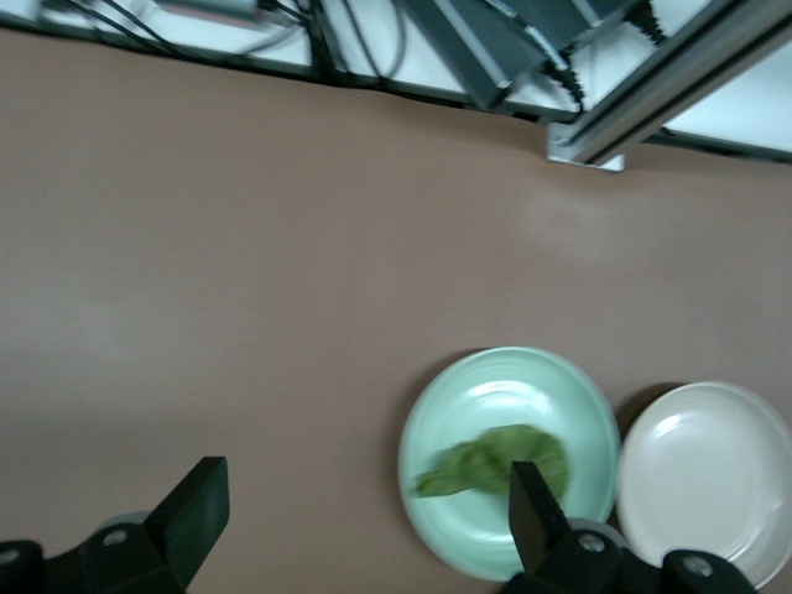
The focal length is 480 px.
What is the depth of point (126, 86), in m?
0.418
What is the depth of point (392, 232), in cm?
44.8
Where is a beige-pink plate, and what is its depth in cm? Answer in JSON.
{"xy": [705, 470], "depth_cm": 47.5}
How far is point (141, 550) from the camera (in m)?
0.105
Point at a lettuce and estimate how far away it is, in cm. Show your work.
Location: (495, 458)
Endpoints: (491, 493), (492, 428)
Size in pixels = √((492 - 491)² + (493 - 428)²) = 65 px
True size ≈ 5.5 cm
Distance from the camera = focal length × true size / size in pixels = 480 × 5.5 / 65 = 40.6 cm
